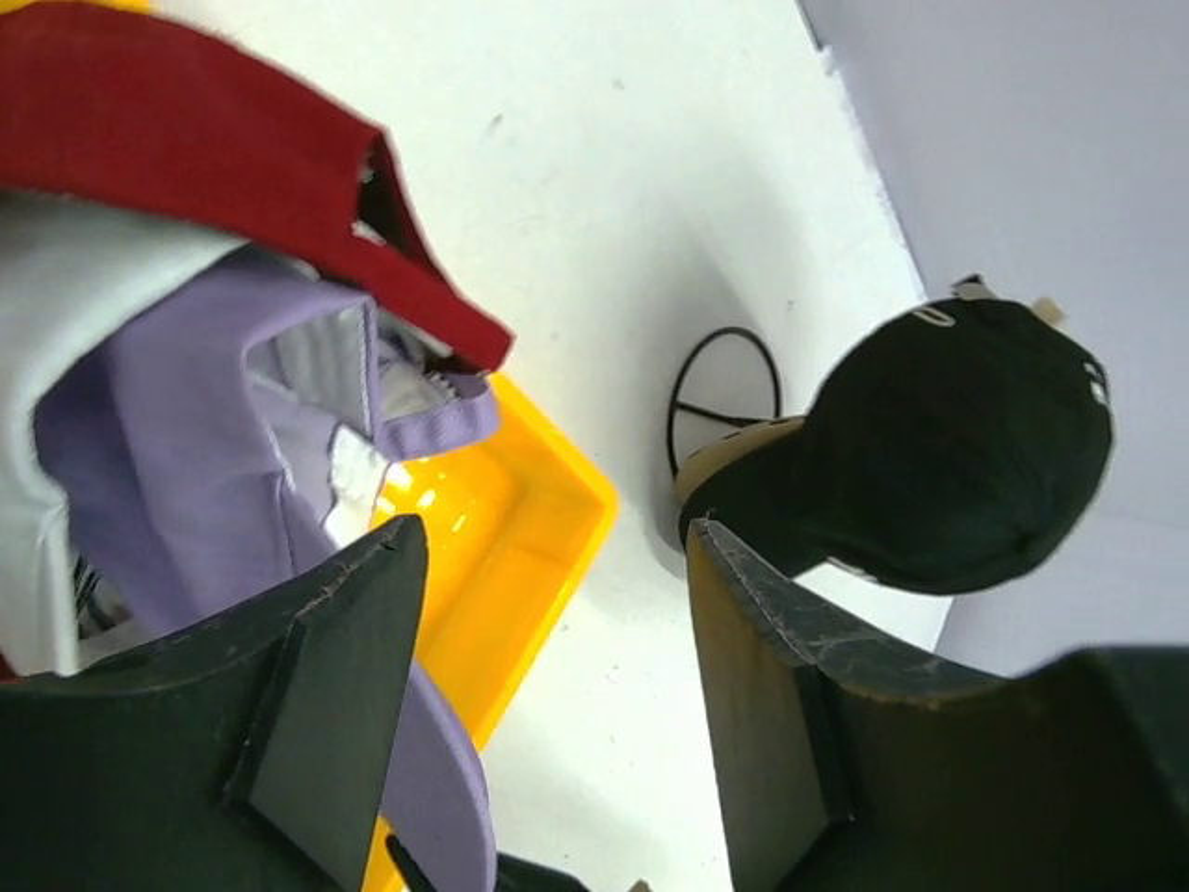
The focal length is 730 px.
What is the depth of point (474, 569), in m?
0.428
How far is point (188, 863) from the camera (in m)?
0.067
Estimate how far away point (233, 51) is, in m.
0.202
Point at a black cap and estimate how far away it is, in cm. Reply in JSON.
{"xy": [950, 446], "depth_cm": 37.6}
